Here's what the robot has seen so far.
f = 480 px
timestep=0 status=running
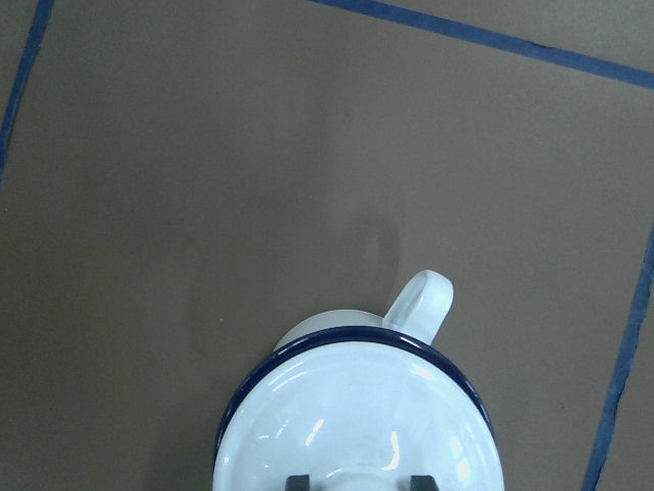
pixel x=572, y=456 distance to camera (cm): 28.2
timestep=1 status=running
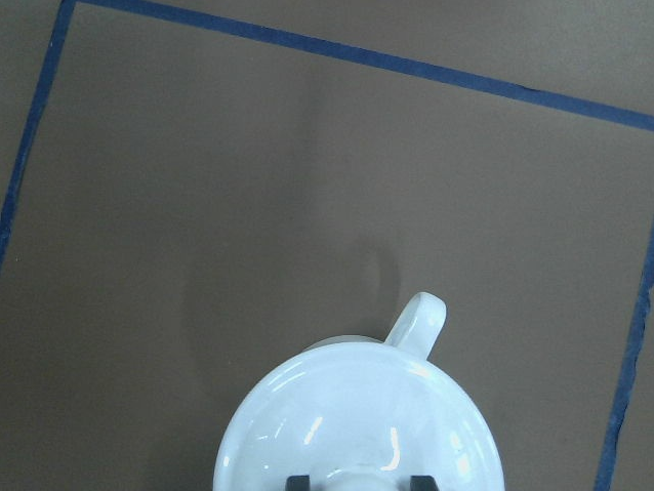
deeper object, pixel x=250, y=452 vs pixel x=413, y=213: pixel x=413, y=213
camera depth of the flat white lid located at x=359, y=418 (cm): 18.2
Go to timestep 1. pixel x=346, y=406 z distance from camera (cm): 18.2
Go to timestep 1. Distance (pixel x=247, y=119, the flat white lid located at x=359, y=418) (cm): 20.1
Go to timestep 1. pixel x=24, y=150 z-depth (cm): 30.6
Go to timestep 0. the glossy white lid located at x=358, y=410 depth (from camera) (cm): 16.8
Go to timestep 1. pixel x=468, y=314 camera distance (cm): 29.4
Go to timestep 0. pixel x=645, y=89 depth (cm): 28.5
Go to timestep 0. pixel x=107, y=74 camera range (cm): 29.6
